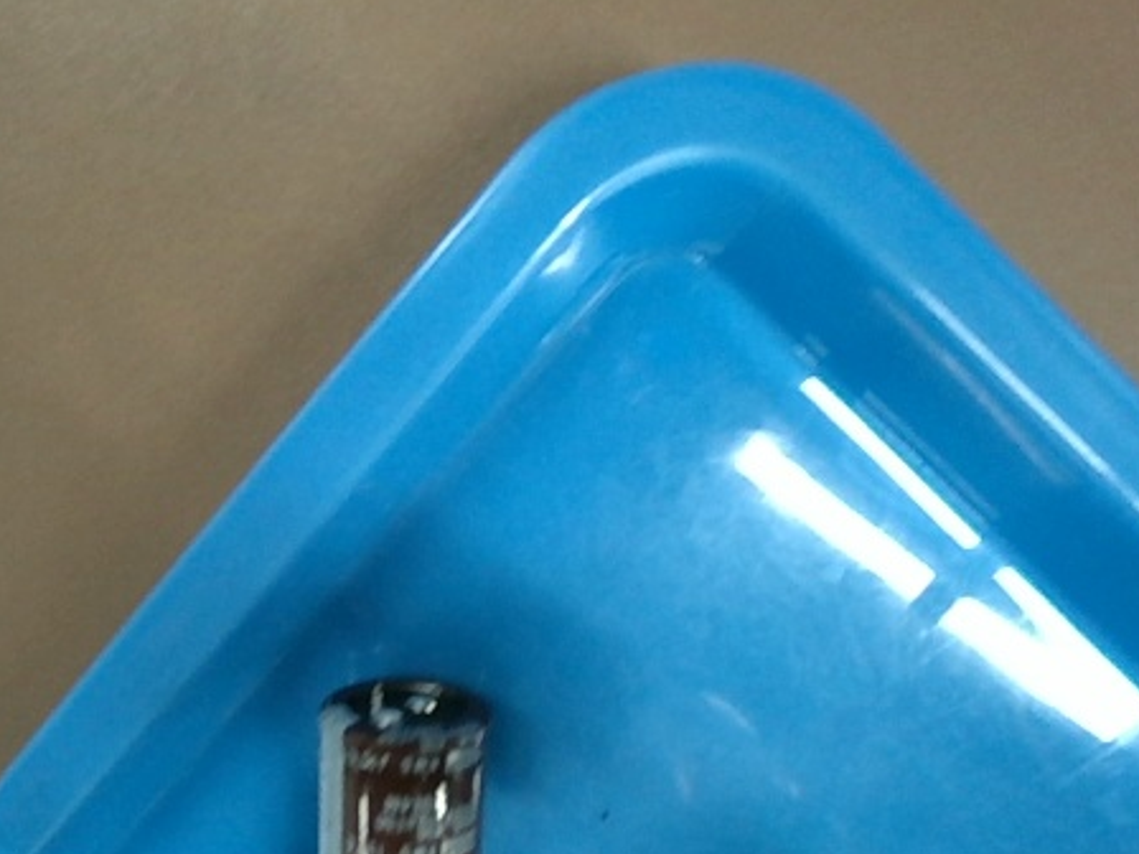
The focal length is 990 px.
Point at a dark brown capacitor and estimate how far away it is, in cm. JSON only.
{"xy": [402, 740], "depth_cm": 16.2}
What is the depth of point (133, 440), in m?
0.18
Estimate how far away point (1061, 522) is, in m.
0.16
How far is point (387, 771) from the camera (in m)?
0.16
